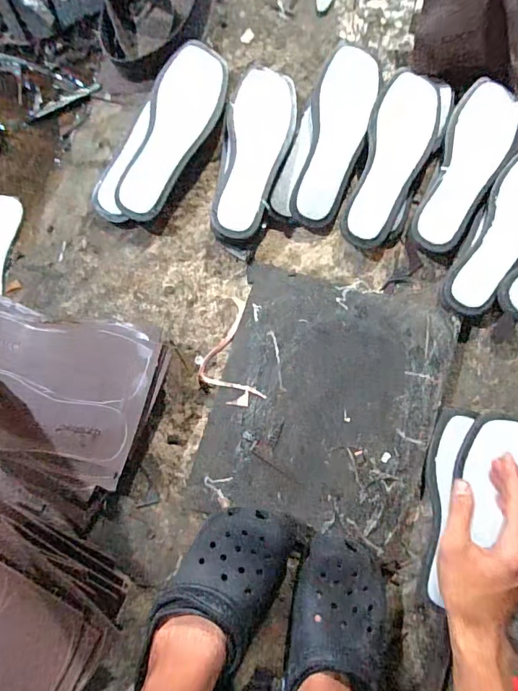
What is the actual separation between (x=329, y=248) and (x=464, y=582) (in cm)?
41.9

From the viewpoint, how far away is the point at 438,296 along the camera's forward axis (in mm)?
559

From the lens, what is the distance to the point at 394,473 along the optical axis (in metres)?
0.518

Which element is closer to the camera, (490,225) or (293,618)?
(293,618)

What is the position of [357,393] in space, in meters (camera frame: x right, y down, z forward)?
(0.125, 0.062, 0.537)

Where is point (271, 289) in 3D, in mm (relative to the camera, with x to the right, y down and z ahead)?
(17, -74, 567)

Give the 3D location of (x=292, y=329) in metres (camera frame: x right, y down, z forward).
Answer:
(0.044, -0.020, 0.554)

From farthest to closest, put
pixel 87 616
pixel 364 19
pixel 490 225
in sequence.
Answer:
pixel 364 19, pixel 490 225, pixel 87 616

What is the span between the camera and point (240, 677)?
1.557ft

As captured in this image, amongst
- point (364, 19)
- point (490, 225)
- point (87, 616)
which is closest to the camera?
point (87, 616)

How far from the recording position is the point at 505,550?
34.0 cm

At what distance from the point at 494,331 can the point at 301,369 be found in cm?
25.8

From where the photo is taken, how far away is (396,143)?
56.2 cm

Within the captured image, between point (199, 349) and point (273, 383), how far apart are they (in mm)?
109

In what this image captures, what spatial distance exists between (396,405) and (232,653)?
33.1cm

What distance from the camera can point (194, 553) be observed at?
1.625ft

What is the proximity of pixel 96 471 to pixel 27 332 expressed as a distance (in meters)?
0.193

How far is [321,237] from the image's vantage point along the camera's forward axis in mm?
594

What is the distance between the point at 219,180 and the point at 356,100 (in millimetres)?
208

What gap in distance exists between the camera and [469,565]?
35.1 cm

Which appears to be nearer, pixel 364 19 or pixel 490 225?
pixel 490 225

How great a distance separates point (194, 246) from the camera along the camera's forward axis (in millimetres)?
603

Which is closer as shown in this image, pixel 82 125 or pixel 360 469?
pixel 360 469
